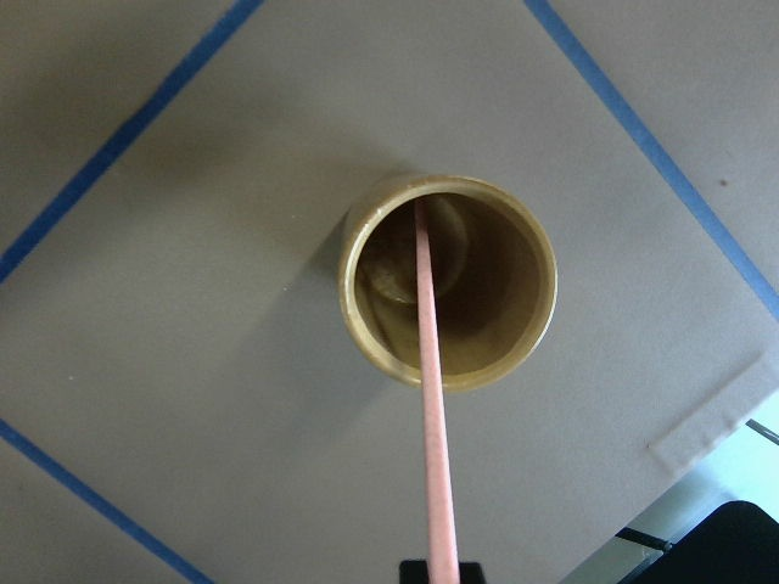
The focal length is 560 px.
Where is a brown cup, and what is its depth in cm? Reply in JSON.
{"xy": [536, 280], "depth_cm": 23.0}
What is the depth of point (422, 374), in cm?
18.2
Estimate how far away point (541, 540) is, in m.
0.388
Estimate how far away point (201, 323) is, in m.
0.337
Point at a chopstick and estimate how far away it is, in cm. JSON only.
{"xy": [430, 402], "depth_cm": 17.0}
